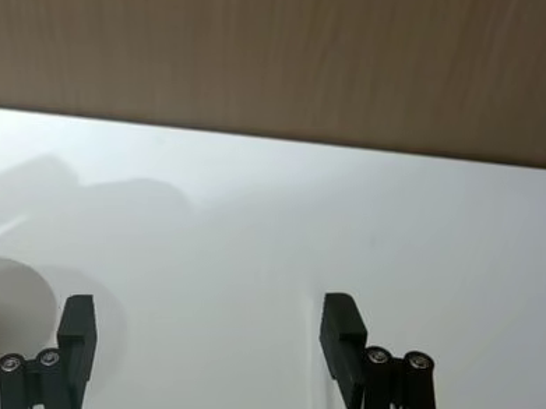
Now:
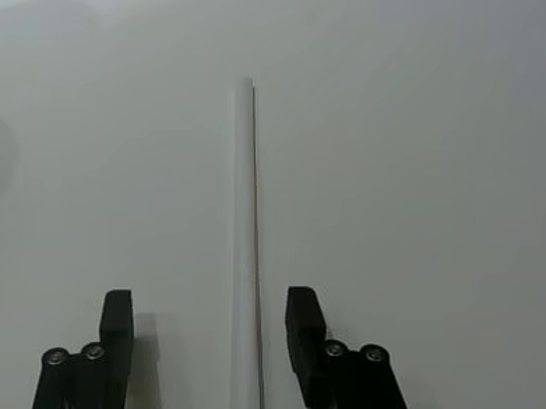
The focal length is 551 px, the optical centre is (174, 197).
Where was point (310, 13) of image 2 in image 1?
[374, 229]
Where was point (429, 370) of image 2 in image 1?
out of view
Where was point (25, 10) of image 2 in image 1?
[130, 187]
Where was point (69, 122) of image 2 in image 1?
[169, 303]
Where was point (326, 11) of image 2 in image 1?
[387, 229]
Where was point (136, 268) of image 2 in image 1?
out of view
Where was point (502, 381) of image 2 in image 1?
out of view
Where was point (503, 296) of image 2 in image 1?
out of view
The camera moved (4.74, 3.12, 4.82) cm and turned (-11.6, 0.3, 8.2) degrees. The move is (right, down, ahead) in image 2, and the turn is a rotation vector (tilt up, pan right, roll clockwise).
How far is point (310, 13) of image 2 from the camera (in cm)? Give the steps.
Match in image 1: (374, 229)
Lens distortion: small
Without the rotation = (374, 229) rotated by (11.6, -0.3, -8.2) degrees = (368, 88)
Shift in y = 88 - 13 = 75 px
Pixels from centre = 88 - 197 = -109 px
Depth = (focal length * move down - pixels from centre * move ahead) / shift = (551 * 3.12 - (-109) * 4.82) / 75 = (1719.12 - (-525.38)) / 75 = 2244.5 / 75 = 29.9 cm
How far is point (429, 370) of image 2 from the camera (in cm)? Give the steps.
Match in image 1: out of view, so can't triangulate
Depth ~ 16.4 cm
